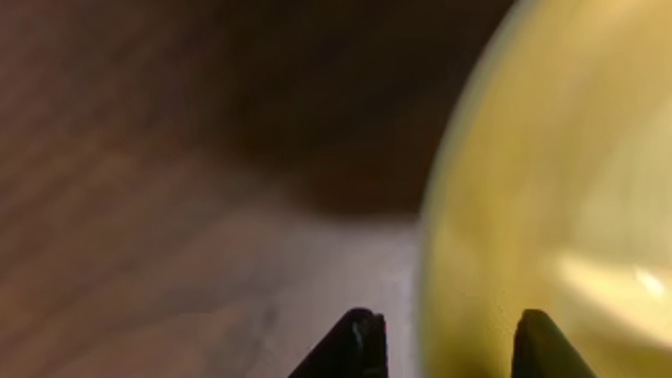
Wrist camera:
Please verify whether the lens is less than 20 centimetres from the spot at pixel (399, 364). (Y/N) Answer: Y
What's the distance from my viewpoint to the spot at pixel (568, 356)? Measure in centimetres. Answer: 7.9 centimetres, roughly.
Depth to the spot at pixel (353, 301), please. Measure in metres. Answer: Depth: 0.128 metres.
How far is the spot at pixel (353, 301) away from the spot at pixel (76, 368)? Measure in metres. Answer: The distance is about 0.058 metres.
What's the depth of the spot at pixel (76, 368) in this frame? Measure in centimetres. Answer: Estimated at 14.6 centimetres.
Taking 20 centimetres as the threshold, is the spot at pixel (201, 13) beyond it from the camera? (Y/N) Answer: N
